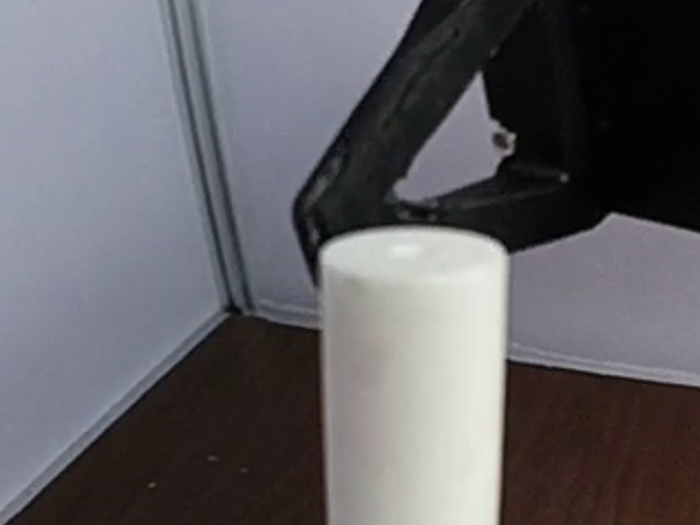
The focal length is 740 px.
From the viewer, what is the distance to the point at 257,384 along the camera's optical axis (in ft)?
2.407

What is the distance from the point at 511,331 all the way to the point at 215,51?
441 millimetres

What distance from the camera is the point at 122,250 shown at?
74.6cm

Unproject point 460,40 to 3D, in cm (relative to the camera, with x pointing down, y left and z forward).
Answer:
(-3.3, -1.6, 10.7)

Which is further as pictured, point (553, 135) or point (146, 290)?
point (146, 290)

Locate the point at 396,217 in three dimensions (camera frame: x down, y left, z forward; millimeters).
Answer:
(-6, -6, 104)

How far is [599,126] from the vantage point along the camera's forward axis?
0.450 feet

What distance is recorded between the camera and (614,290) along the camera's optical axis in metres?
0.685

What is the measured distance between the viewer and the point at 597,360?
723 mm

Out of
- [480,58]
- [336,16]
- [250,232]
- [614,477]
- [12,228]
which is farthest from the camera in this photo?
[250,232]

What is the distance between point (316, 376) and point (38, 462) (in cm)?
28.8

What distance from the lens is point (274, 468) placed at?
617 millimetres

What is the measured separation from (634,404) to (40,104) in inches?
23.85

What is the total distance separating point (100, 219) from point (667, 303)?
1.841 ft

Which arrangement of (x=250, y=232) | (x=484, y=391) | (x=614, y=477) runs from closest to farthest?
(x=484, y=391) → (x=614, y=477) → (x=250, y=232)

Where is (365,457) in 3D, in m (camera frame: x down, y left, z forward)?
(0.015, -0.001, 0.057)

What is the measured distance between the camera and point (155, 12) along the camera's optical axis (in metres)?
0.756

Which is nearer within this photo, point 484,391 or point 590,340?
point 484,391

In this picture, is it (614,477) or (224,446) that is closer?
(614,477)

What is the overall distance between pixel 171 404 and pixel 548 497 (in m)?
0.379

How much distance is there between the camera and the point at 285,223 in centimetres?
84.2

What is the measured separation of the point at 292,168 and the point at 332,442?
759 mm

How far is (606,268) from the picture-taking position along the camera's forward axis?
2.236 ft
